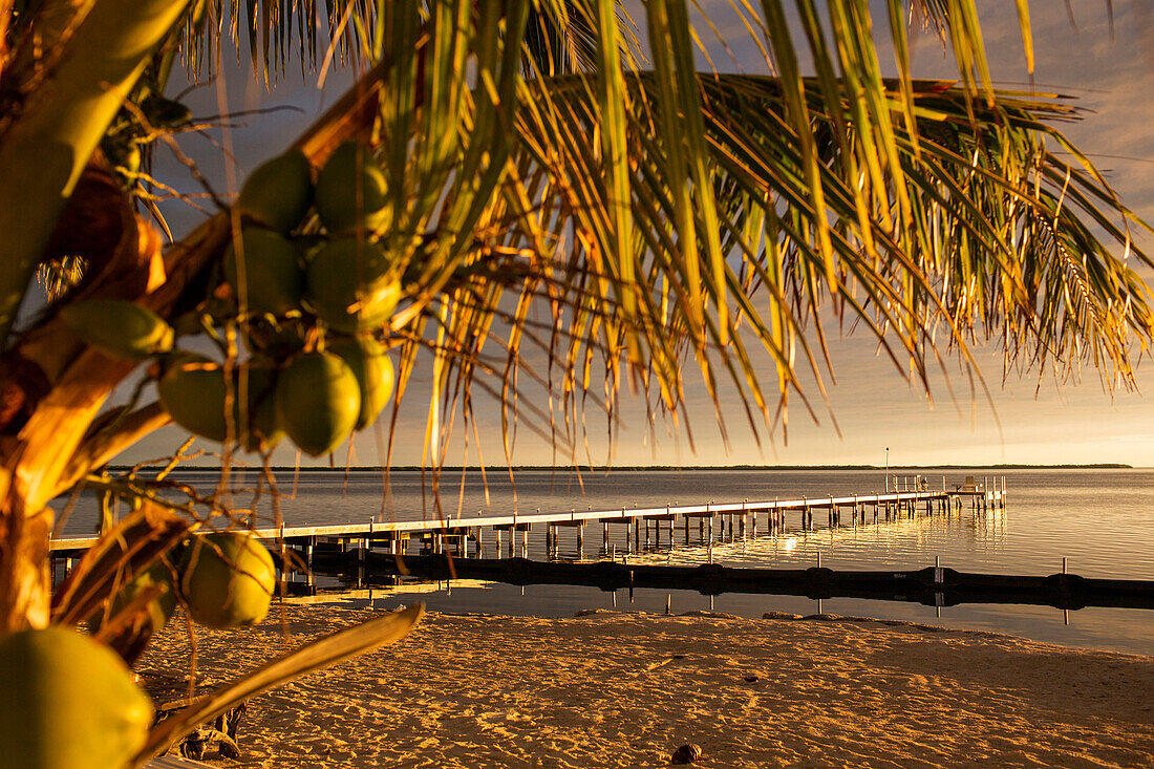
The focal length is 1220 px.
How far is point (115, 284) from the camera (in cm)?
213.4
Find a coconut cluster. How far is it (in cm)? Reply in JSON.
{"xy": [283, 313], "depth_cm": 197.1}
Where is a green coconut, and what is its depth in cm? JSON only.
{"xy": [208, 401], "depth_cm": 194.2}
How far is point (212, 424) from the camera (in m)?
1.97
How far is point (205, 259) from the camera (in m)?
2.07
